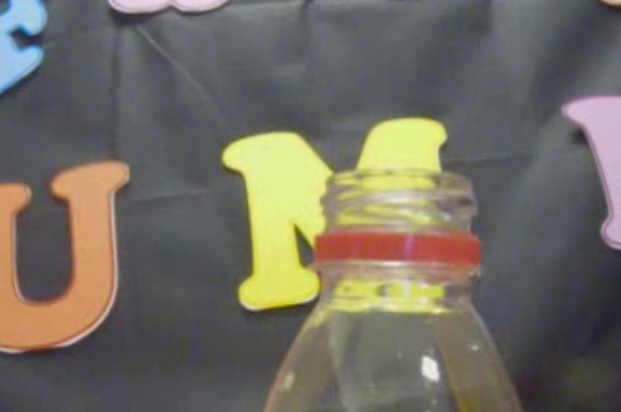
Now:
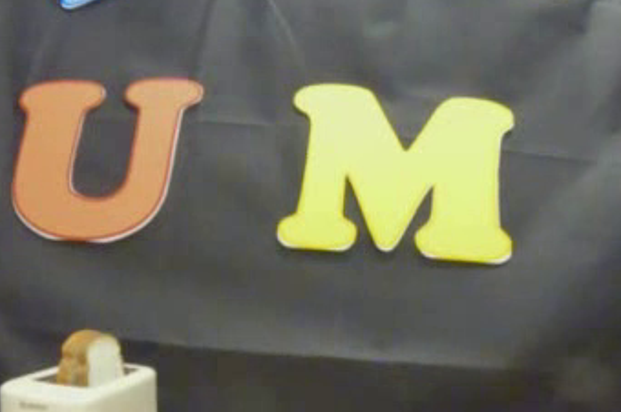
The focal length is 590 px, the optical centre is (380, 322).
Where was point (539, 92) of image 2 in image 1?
[463, 98]
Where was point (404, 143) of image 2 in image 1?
[343, 178]
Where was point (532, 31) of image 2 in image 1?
[439, 40]
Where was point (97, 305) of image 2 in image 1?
[76, 409]
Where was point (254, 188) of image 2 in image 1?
[205, 258]
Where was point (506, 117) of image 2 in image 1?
[437, 130]
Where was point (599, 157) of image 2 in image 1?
[539, 149]
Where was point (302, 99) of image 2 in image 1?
[230, 157]
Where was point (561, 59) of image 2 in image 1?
[475, 61]
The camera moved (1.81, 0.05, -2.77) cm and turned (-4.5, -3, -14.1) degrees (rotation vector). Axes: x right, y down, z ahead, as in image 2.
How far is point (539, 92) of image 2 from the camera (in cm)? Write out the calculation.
In image 1: (463, 98)
Lens distortion: too large to triangulate
Depth by eye ~ 85.8 cm
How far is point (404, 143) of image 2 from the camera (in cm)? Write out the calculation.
In image 1: (343, 178)
Lens distortion: too large to triangulate
Depth by eye ~ 84.6 cm
